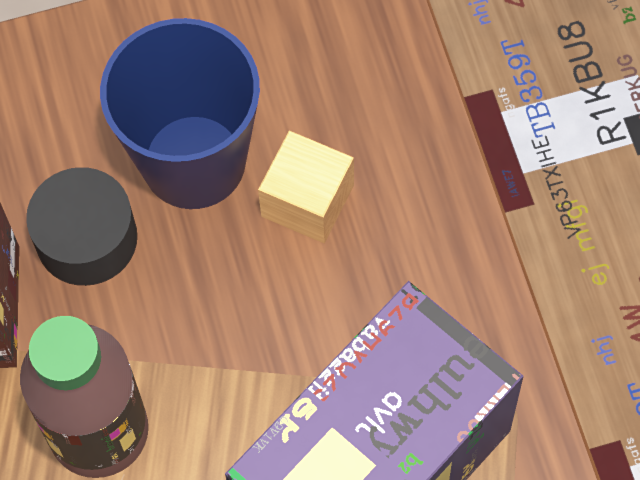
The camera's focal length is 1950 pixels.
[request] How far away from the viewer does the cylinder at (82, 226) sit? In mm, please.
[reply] 966 mm.
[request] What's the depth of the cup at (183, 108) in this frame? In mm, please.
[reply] 1010 mm.
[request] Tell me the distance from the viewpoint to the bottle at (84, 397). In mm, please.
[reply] 859 mm.
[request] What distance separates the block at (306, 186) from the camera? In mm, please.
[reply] 966 mm.
